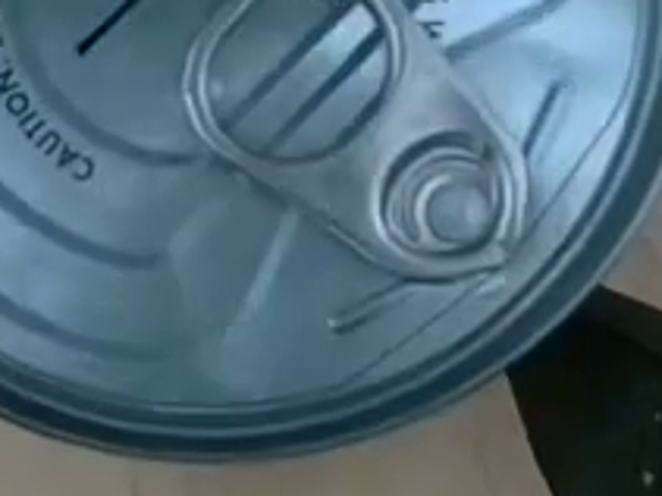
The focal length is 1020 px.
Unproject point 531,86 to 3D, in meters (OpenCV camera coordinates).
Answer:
(0.015, -0.012, 0.081)

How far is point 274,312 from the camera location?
8.1cm

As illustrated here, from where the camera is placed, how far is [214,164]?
0.259 ft

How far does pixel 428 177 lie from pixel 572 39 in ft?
0.050

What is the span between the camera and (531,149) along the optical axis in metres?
0.081

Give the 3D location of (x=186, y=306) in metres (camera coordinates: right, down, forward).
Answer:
(-0.012, 0.005, 0.080)

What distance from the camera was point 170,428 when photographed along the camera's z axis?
82mm

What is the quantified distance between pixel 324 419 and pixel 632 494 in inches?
1.09

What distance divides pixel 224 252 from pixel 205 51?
1.6cm

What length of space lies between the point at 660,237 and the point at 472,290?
55 mm

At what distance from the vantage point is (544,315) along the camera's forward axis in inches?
3.30

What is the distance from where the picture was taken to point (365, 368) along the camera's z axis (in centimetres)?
8.3

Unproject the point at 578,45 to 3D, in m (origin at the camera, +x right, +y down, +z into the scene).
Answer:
(0.018, -0.016, 0.081)

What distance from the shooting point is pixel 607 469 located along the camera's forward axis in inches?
3.80

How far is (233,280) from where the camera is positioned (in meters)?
0.080

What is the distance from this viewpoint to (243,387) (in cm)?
8.2

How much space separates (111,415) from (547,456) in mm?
46
